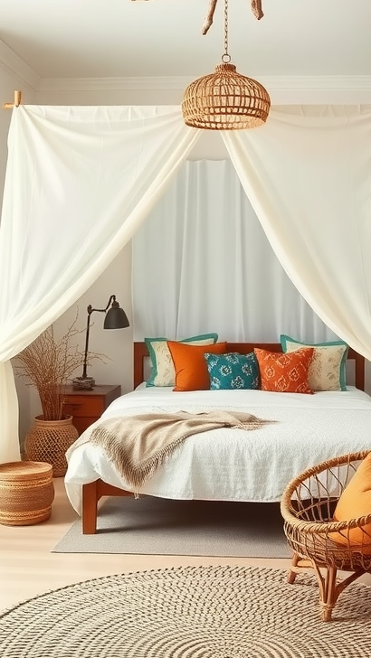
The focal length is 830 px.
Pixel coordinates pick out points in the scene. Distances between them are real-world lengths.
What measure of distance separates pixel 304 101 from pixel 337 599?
3900 millimetres

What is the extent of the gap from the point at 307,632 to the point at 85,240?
2239 mm

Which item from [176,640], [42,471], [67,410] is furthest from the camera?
[67,410]

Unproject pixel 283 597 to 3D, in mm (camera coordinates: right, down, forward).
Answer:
(398, 1092, 3332)

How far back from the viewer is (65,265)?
431cm

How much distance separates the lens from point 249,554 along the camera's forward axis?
3.88 m

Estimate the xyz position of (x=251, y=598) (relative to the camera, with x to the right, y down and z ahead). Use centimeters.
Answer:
(27, 109, 332)

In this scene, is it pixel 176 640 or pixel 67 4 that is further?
pixel 67 4

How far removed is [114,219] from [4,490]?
4.97 ft

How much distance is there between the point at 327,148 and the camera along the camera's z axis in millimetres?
4119

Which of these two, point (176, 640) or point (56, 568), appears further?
point (56, 568)

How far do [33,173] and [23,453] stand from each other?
2.10 meters

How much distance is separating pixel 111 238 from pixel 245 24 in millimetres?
1556

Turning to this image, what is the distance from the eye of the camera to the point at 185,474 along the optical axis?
3981 mm

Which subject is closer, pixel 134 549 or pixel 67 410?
pixel 134 549

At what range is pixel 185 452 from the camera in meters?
3.99

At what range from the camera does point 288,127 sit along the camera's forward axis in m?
4.13

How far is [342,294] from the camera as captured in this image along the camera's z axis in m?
4.12

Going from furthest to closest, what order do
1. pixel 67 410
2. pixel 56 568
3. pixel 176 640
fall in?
pixel 67 410, pixel 56 568, pixel 176 640

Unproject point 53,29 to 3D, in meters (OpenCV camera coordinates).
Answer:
(-0.78, -1.78, 4.96)

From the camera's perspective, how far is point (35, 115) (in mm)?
4266

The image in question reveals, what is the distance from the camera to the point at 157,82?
6.06 metres

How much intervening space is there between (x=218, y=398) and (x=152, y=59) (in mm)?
2335
